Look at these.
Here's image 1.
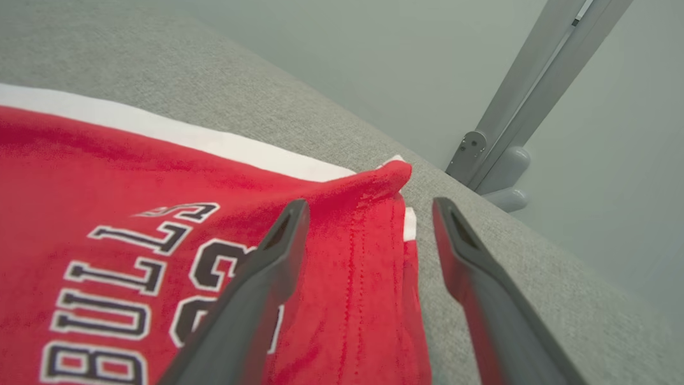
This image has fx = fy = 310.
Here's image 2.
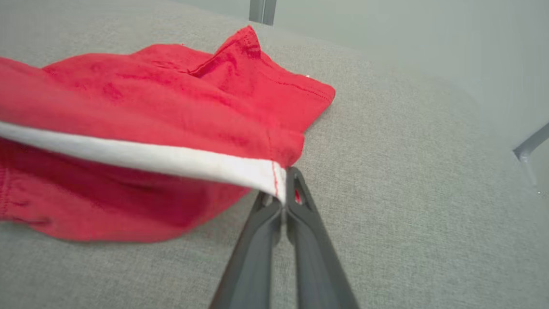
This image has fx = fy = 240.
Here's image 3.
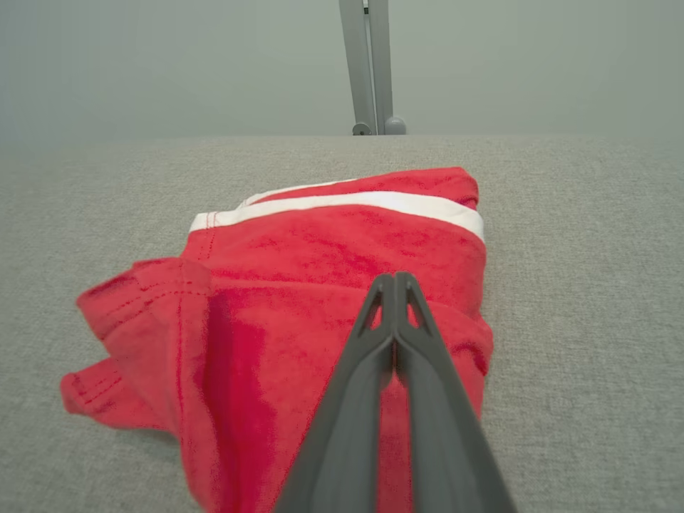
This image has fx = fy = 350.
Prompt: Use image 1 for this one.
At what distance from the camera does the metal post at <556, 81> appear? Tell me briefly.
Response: Close to 0.368 m.

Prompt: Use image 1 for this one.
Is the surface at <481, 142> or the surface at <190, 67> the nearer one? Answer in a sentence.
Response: The closer one is the surface at <190, 67>.

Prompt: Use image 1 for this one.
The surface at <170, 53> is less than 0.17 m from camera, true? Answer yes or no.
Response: No.

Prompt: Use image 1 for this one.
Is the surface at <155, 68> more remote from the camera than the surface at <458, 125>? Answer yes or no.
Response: No.

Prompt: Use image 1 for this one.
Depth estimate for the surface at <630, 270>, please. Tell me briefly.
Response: 0.430 m, roughly.

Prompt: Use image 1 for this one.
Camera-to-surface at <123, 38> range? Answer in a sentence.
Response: It's about 0.230 m away.

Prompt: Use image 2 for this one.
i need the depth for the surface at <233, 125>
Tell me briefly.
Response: Close to 0.167 m.

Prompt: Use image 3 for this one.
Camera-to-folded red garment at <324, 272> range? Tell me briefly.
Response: About 0.159 m.

